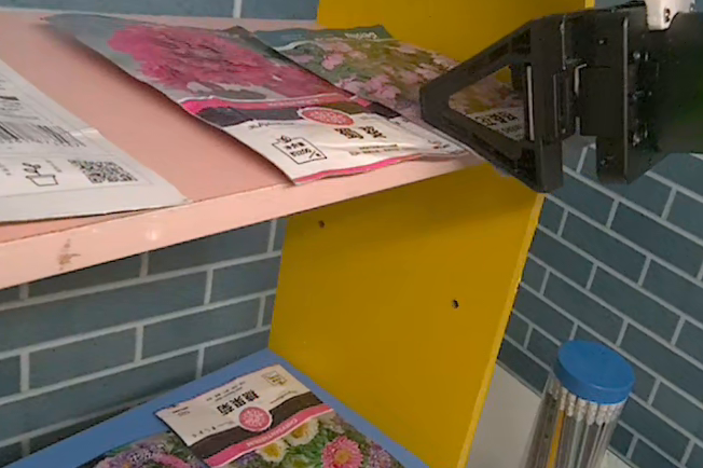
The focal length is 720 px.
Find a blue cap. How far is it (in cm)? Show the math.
Pixel: (594, 371)
Opposite edges: (557, 357), (632, 387)
Apparent size = sqrt((632 - 557)^2 + (387 - 357)^2) = 81 px
Actual size ≈ 6.6 cm
Depth = focal length * actual size / apparent size = 720 * 6.6 / 81 = 58.7 cm
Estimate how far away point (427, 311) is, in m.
0.515
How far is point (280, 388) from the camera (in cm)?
56.8
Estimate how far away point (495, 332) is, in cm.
48.9
